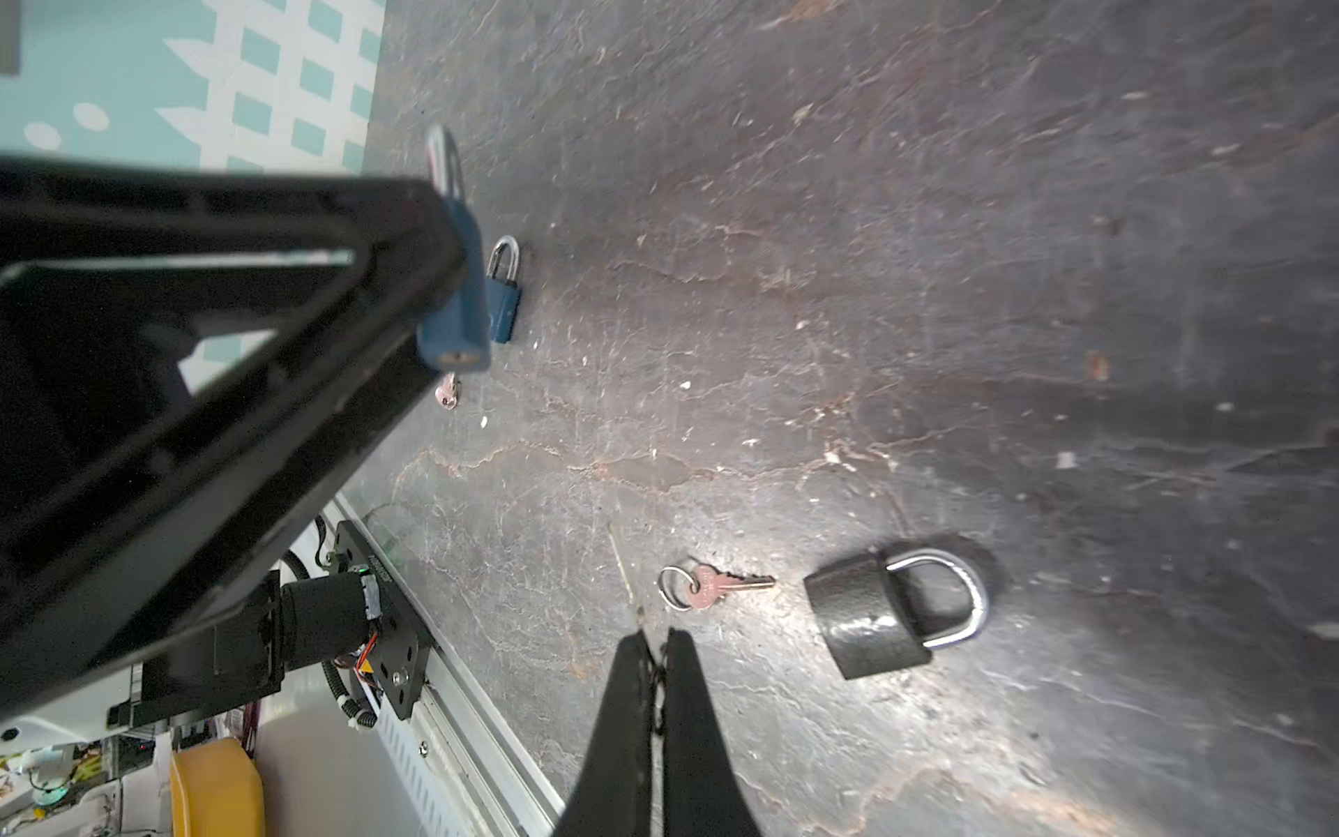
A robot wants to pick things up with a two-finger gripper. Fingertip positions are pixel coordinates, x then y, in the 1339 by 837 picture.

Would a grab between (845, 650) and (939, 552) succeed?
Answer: No

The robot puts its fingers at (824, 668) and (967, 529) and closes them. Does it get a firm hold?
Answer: Yes

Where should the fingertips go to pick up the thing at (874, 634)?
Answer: [[858, 516], [944, 700]]

